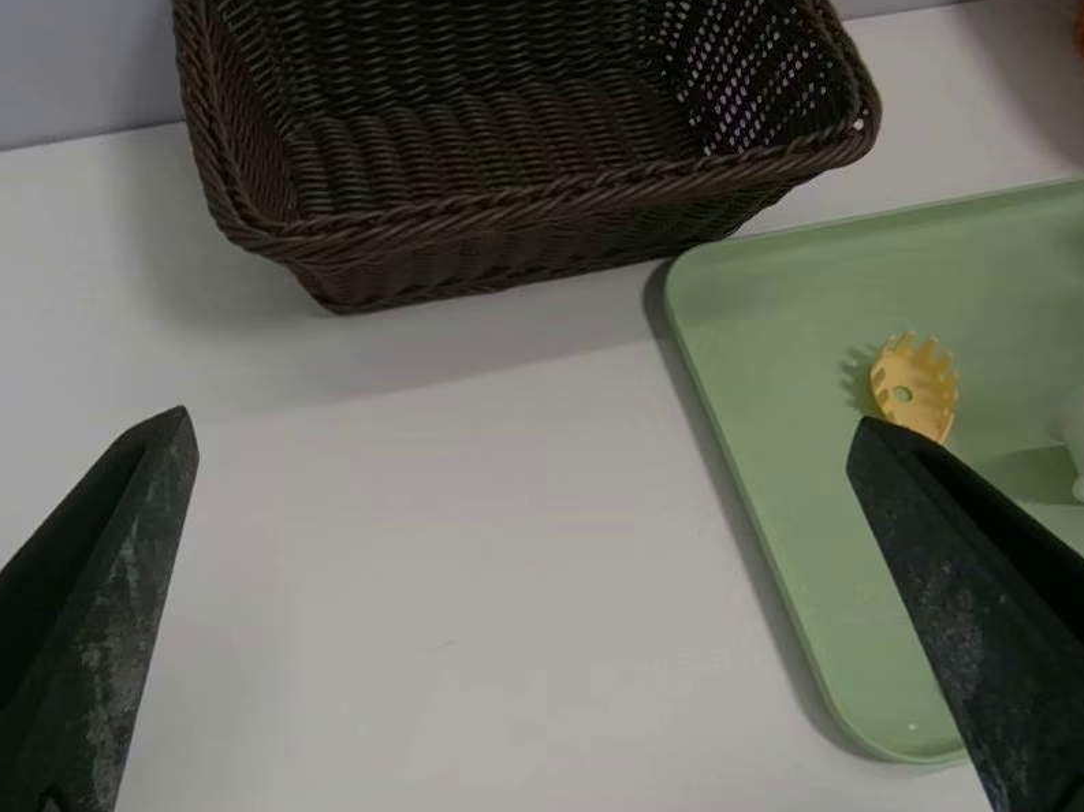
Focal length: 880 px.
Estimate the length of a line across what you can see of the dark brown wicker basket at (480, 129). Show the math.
True span ~ 29.0 cm
Edges: (192, 141), (871, 141)
Apparent span = 871 - 192 = 679 px
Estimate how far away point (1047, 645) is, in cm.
8.4
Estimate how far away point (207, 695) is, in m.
0.368
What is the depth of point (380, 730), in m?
0.361
